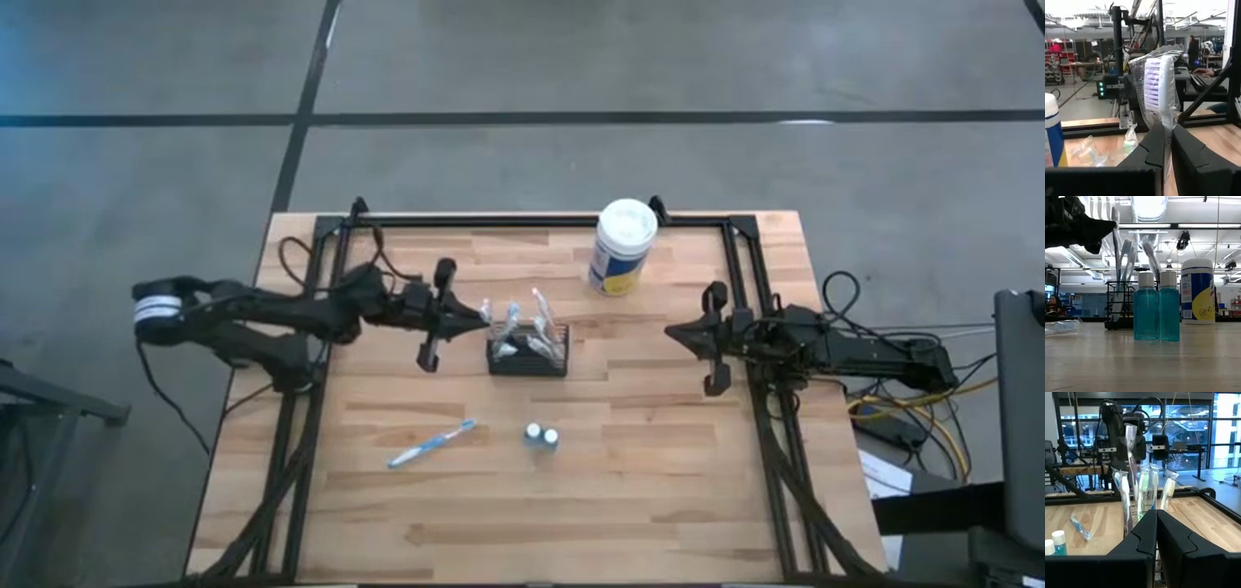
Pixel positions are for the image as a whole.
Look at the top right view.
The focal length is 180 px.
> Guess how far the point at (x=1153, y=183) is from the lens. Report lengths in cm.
3.6
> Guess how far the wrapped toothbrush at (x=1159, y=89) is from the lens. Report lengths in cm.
10.1
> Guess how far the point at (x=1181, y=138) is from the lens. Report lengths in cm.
8.1
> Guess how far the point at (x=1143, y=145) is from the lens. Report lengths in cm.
7.5
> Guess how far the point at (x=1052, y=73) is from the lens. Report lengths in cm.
437.2
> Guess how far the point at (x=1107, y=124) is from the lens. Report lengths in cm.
70.5
